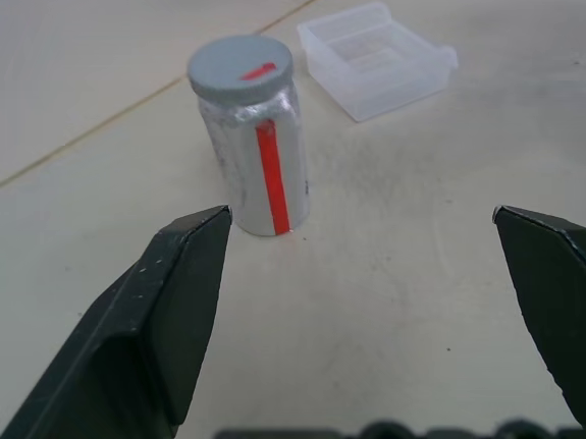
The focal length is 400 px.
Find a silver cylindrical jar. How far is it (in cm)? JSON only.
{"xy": [238, 74], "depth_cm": 18.4}
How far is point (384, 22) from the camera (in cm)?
38.0
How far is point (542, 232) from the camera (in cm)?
8.2
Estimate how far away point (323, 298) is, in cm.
22.2
